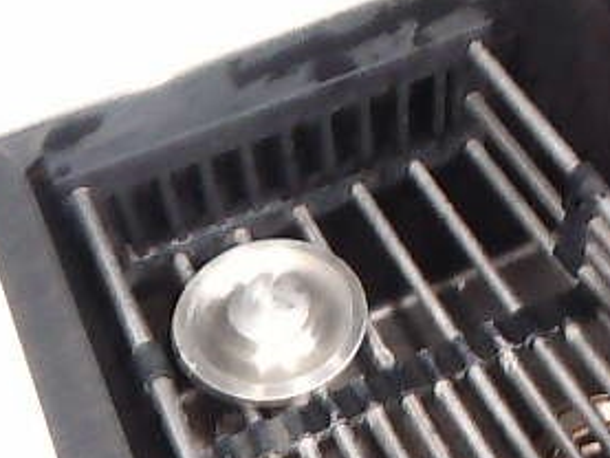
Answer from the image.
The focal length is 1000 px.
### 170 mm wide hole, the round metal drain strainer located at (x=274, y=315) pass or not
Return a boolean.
True

